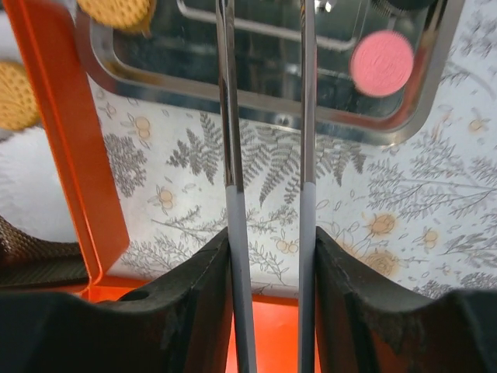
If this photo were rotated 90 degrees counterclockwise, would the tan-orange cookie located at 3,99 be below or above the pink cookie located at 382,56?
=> below
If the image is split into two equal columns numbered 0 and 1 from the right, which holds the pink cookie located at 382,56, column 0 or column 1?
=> column 0
